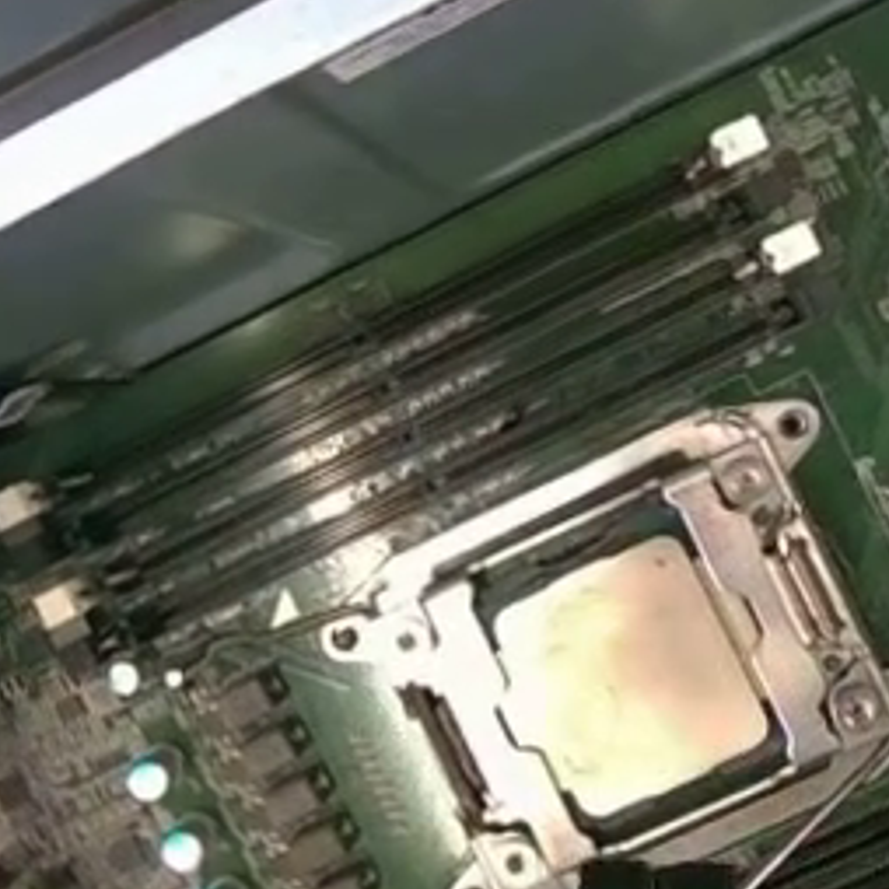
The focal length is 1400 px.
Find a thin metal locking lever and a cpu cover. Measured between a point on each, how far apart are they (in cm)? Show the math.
Thin metal locking lever: at (775, 862), depth ≈ 25.8 cm
Cpu cover: at (817, 589), depth ≈ 25.3 cm
Difference across the image ≈ 5.2 cm
Depth difference = 25.8 − 25.3 = 0.5 cm
Total distance = √(difference across the image² + depth difference²) = √(5.2² + 0.5²) = 5.2 cm
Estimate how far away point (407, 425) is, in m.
0.263
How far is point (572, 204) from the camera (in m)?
0.260
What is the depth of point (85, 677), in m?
0.269
